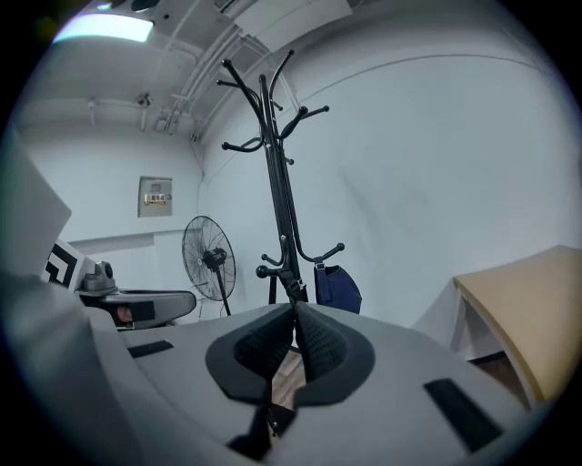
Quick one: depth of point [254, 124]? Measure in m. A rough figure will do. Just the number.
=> 1.2
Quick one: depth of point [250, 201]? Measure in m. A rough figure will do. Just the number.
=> 1.3
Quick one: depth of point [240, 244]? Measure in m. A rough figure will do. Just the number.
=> 1.4
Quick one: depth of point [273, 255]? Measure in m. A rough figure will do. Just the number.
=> 1.2
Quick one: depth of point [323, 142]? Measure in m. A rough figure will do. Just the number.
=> 0.8
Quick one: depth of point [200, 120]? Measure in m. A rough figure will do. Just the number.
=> 1.6
